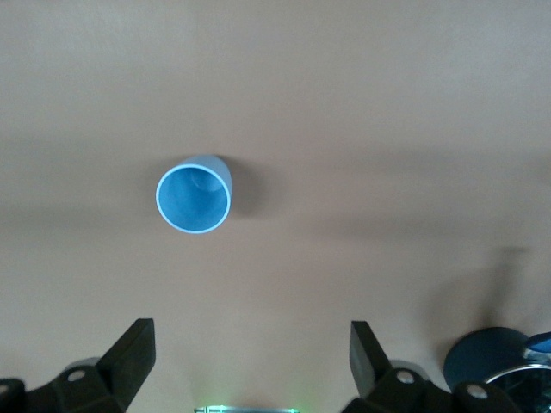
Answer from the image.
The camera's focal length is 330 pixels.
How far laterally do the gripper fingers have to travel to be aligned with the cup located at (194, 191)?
9.7 cm left
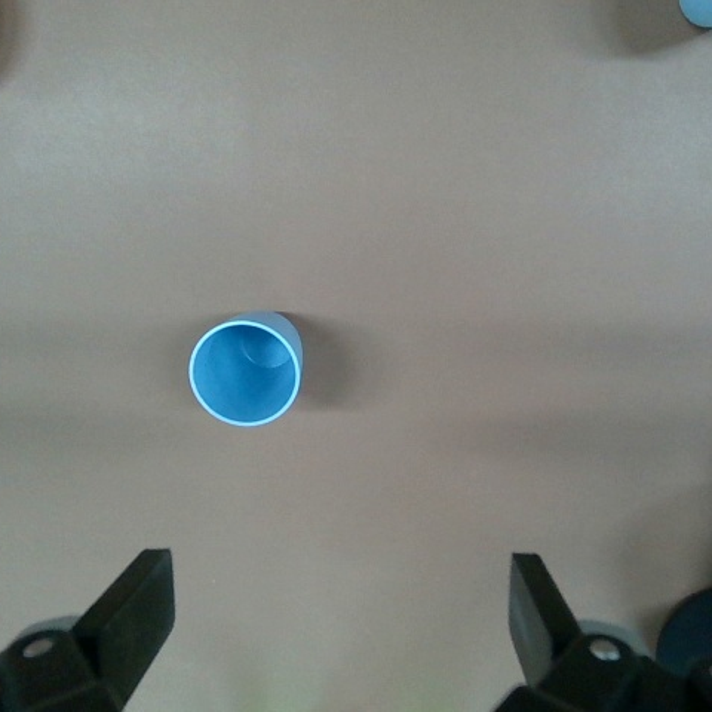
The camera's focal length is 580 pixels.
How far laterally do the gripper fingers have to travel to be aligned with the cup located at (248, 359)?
10.6 cm left
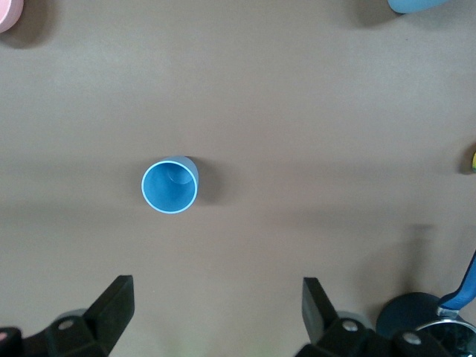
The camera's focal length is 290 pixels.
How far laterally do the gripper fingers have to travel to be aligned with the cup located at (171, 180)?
10.6 cm left
